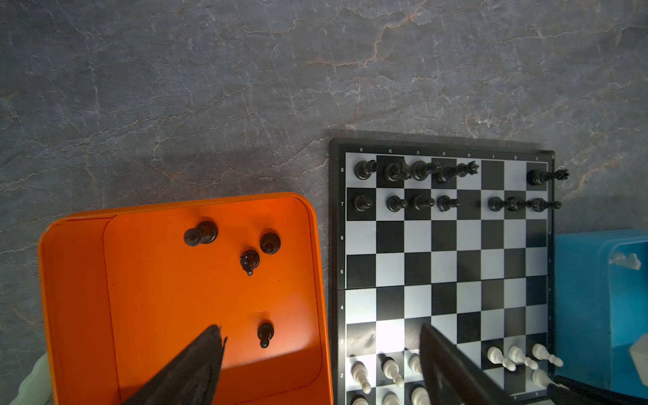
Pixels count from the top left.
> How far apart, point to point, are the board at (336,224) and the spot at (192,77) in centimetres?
19.2 centimetres
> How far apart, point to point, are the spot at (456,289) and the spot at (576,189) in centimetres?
22.7 centimetres
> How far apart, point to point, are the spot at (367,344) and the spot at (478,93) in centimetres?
30.0 centimetres
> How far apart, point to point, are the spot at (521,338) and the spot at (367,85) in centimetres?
32.8 centimetres
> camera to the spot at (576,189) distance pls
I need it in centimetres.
30.4 centimetres
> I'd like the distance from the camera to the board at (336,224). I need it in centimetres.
22.5 centimetres
